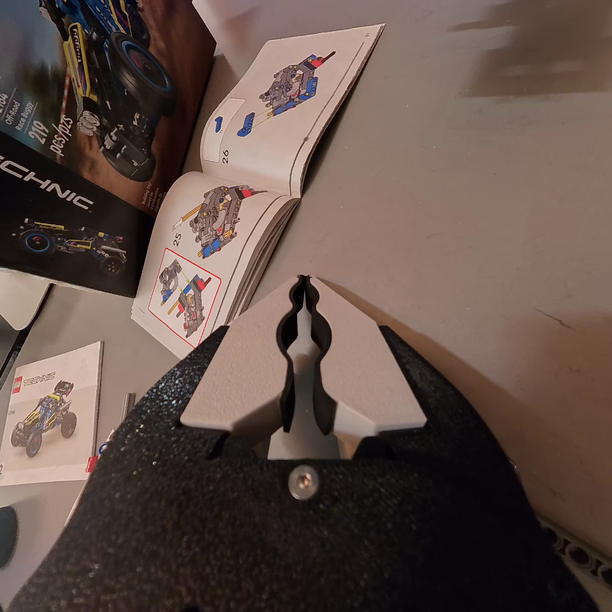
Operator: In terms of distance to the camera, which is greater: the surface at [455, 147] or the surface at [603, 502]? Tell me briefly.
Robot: It would be the surface at [455, 147].
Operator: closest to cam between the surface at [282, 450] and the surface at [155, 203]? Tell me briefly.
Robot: The surface at [282, 450] is closer.
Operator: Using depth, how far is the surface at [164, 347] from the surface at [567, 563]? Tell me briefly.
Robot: Approximately 9.0 inches.
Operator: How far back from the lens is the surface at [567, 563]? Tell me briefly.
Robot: The depth is 3.4 inches.
